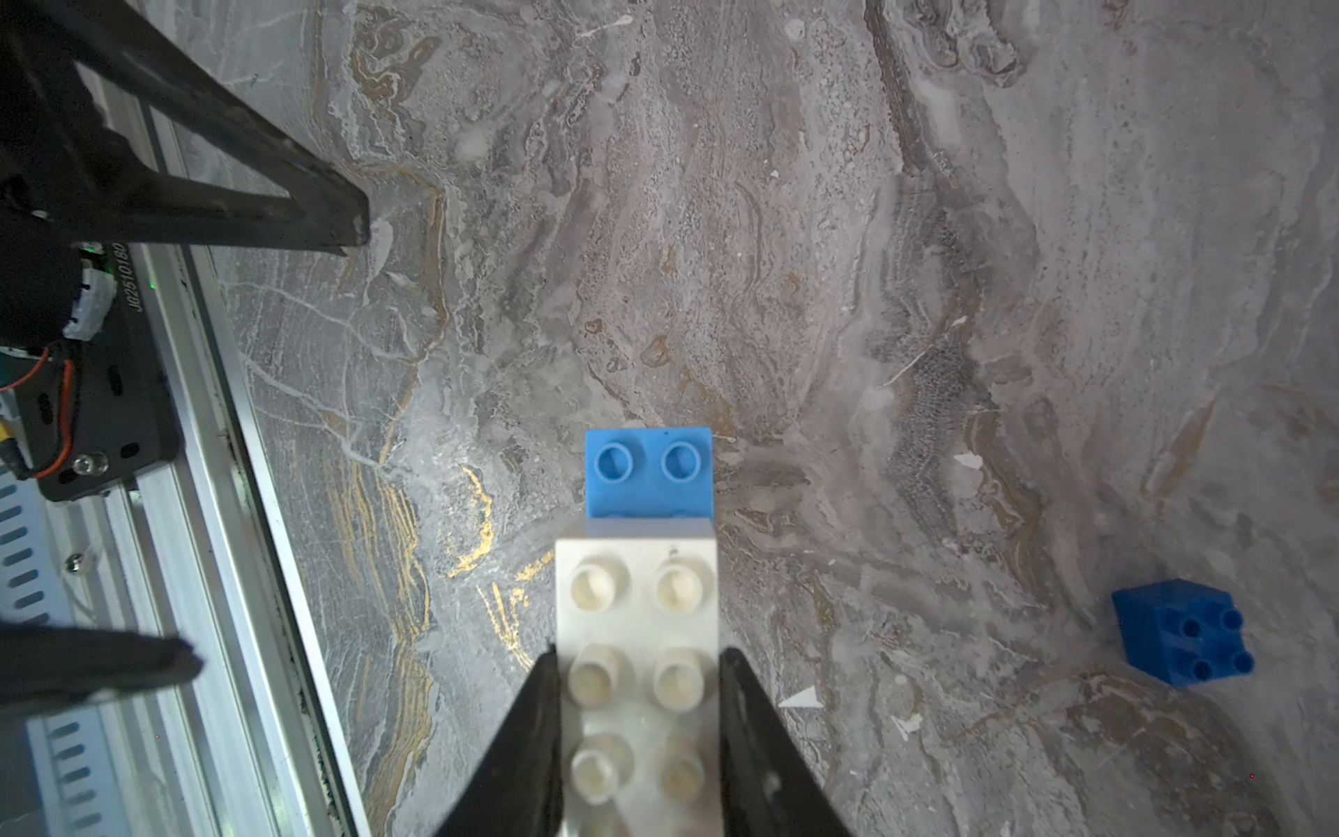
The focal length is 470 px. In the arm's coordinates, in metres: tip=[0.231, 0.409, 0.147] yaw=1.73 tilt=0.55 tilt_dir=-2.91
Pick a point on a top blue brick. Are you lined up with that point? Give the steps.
Top blue brick: pixel (648, 469)
Going straight down, the gripper lands at: (645, 680)
Offset right in the picture ≈ -0.001 m
Offset up in the picture ≈ 0.040 m
Picture right, in the arm's axes = (cos(yaw), sin(yaw)) = (cos(1.73), sin(1.73)) = (-0.159, 0.987)
Picture up, in the arm's axes = (-sin(yaw), cos(yaw)) = (-0.987, -0.159)
Move = offset right * picture right + offset up * picture up = -0.001 * (-0.159, 0.987) + 0.040 * (-0.987, -0.159) = (-0.039, -0.007) m
New position = tip + move = (0.231, 0.409) + (-0.039, -0.007) = (0.192, 0.402) m
Distance to move = sqrt((-0.039)^2 + (-0.007)^2) = 0.040 m
Lined up (within 0.02 m)? 0.040 >= 0.02, so no
